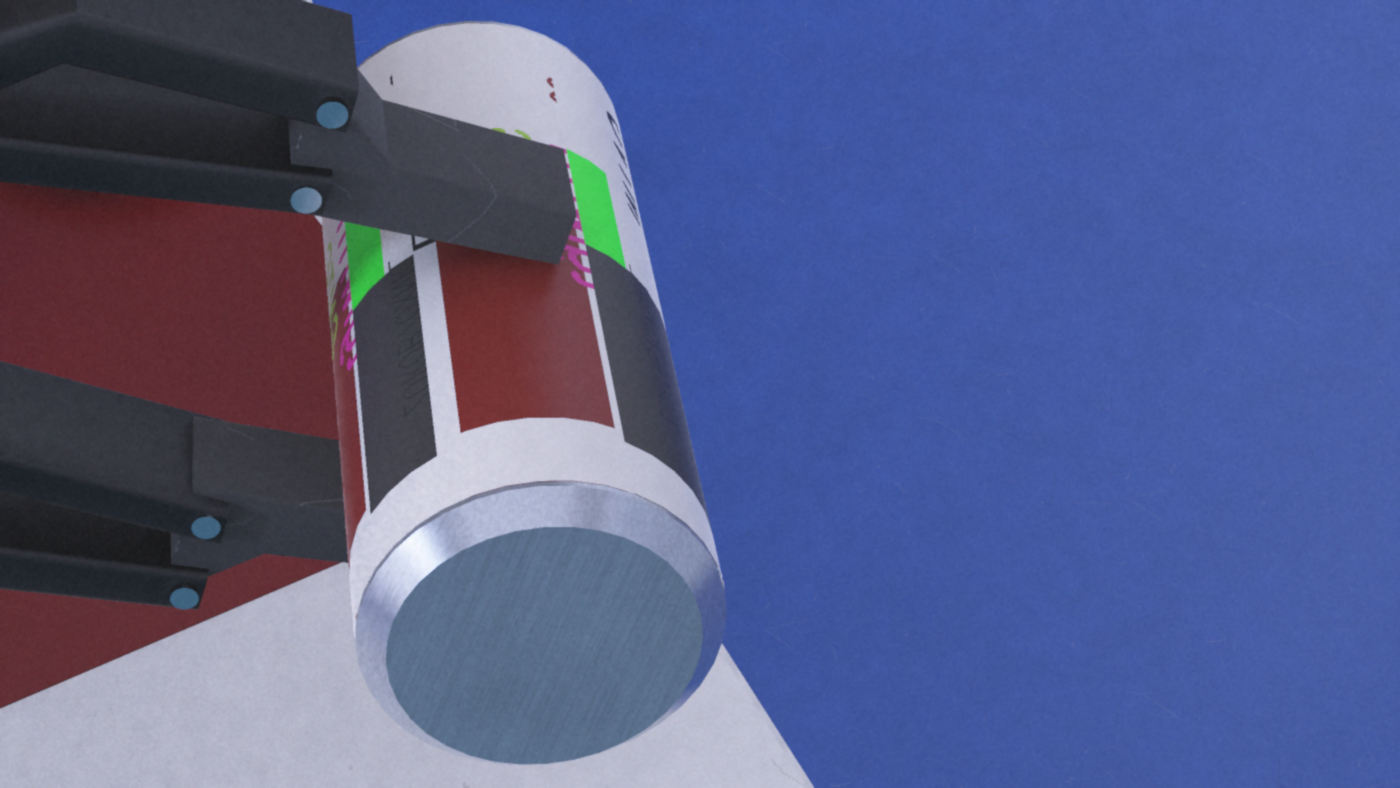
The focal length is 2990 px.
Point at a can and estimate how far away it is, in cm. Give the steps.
Location: (517, 441)
Edge pixels: (336, 406), (676, 379)
Apparent span = sqrt((676 - 336)^2 + (406 - 379)^2) = 341 px
Real span ≈ 5.2 cm
Depth = focal length * real span / apparent span = 2990 * 5.2 / 341 = 45.6 cm
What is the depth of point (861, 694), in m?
1.469
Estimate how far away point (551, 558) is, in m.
0.412
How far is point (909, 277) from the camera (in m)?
1.687
